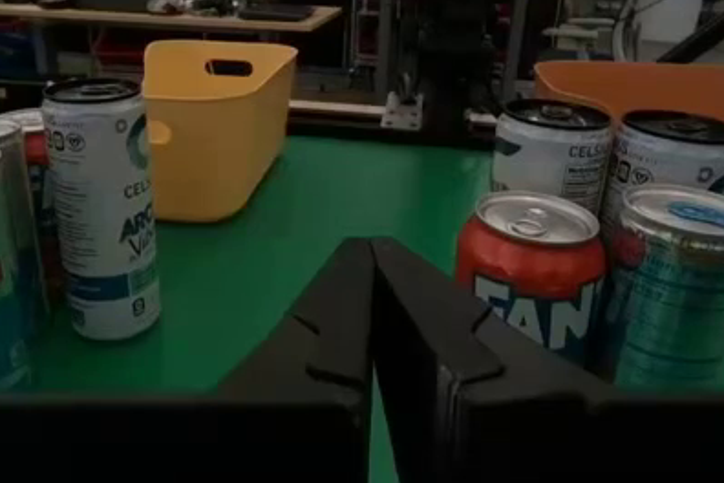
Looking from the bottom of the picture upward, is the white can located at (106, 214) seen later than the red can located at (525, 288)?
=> yes
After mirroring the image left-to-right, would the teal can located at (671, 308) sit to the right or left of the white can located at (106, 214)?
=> left
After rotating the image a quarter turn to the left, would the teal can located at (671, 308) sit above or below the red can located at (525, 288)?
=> above
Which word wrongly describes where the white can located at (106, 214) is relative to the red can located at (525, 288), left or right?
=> right
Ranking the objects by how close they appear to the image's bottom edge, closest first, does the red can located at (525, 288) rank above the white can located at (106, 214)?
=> yes
